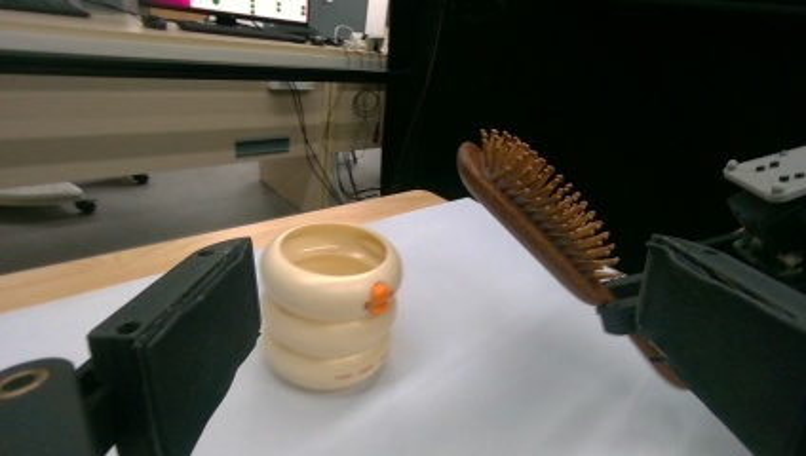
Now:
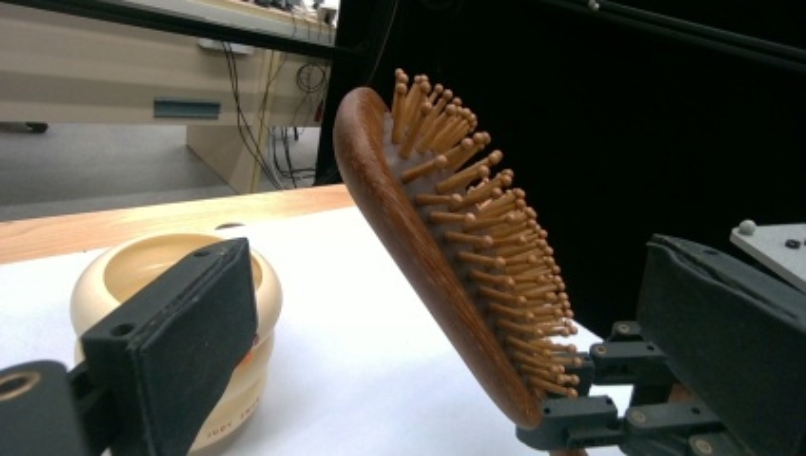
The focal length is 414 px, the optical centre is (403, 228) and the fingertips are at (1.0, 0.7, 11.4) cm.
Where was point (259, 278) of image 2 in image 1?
[382, 253]
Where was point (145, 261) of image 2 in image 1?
[299, 246]
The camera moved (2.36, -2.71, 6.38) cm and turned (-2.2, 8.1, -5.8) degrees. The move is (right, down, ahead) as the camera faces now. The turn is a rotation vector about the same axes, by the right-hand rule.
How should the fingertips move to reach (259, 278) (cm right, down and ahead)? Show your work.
In image 1: (382, 253)
Lens distortion: small
Without the rotation = (382, 253) rotated by (2.2, -8.1, 5.8) degrees = (321, 232)
Parallax in x = 321 - 259 = 62 px
Pixels from centre = 321 - 403 = -82 px
Depth = (focal length * move right - pixels from centre * move ahead) / parallax = (414 * 2.36 - (-82) * 6.38) / 62 = (977.04 - (-523.16)) / 62 = 1500.2 / 62 = 24.2 cm
Right of the camera = (x - centre x) * depth / focal length = (259 - 403) * 24.2 / 414 = -8.4 cm
Down from the camera = (y - centre y) * depth / focal length = (278 - 228) * 24.2 / 414 = 2.9 cm
Offset = (right, down, depth) - fingertips = (-8.4, 2.9, 24.2) - (1.0, 0.7, 11.4) = (-9.4, 2.2, 12.8) cm
Between the fingers? no
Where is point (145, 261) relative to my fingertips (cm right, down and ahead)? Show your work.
In image 1: (299, 246)
Lens distortion: small
Without the rotation = (299, 246) rotated by (2.2, -8.1, 5.8) degrees = (234, 216)
Parallax in x = 234 - 145 = 89 px
Pixels from centre = 234 - 403 = -169 px
Depth = (focal length * move right - pixels from centre * move ahead) / parallax = (414 * 2.36 - (-169) * 6.38) / 89 = (977.04 - (-1078.22)) / 89 = 2055.26 / 89 = 23.1 cm
Right of the camera ≈ -14.6 cm
Down from the camera ≈ 1.9 cm
Offset = (right, down, depth) - fingertips = (-14.6, 1.9, 23.1) - (1.0, 0.7, 11.4) = (-15.6, 1.2, 11.7) cm
Between the fingers? no
